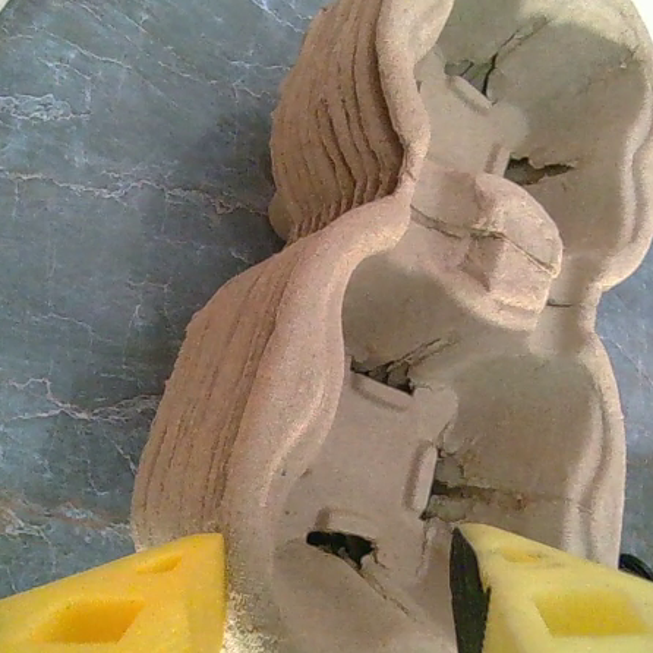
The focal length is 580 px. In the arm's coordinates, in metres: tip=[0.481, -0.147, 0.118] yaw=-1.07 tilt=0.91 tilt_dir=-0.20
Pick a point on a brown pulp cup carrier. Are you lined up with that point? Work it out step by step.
Brown pulp cup carrier: pixel (398, 379)
Spot straight below the gripper: (134, 514)
Offset right in the picture ~ 0.051 m
Offset up in the picture ~ 0.036 m
Picture right, in the arm's axes = (cos(yaw), sin(yaw)) = (cos(-1.07), sin(-1.07)) = (0.480, -0.877)
Picture up, in the arm's axes = (-sin(yaw), cos(yaw)) = (0.877, 0.480)
Move = offset right * picture right + offset up * picture up = 0.051 * (0.480, -0.877) + 0.036 * (0.877, 0.480) = (0.056, -0.027) m
Goal = tip + move = (0.481, -0.147) + (0.056, -0.027) = (0.537, -0.174) m
Distance to move = sqrt(0.056**2 + (-0.027)**2) = 0.062 m
Lined up (within 0.02 m)? 0.062 >= 0.02, so no
